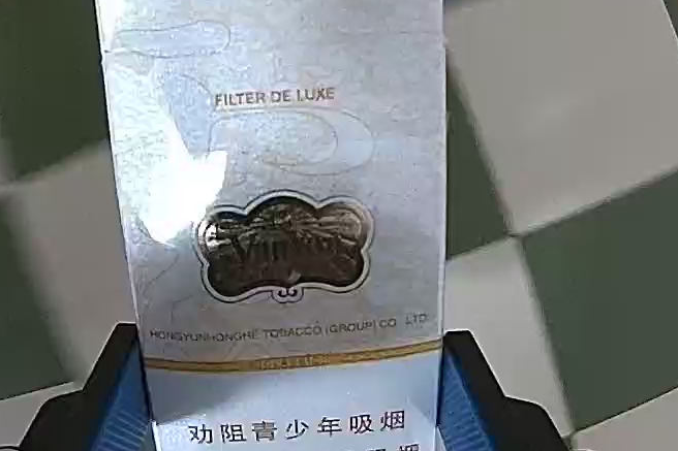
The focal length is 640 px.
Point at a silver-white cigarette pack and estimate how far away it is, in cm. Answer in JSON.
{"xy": [282, 201], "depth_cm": 11.6}
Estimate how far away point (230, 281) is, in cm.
11.9
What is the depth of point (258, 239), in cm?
11.7
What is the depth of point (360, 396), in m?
0.127
